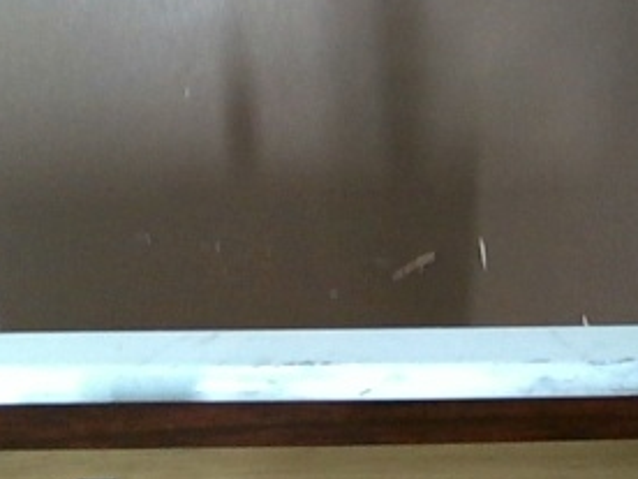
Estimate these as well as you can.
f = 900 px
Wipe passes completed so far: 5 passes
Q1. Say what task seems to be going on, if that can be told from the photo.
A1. No clear task visible

Q2. I want to know how far the spot near (x=334, y=380) is from the camera.
A2. 0.151 meters

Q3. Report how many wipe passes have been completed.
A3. 5 passes

Q4. 0.2 meters — is the point at (x=10, y=121) closer than that to the camera? Write 1 for yes and 0 for no.
A4. 0

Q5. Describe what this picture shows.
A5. A blurry close-up of a smooth brown surface with a few light scratches or flecks, bordered below by a worn white or silvery strip, a dark reddish-brown band and a light tan edge.

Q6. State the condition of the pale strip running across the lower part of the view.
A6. Worn and marked

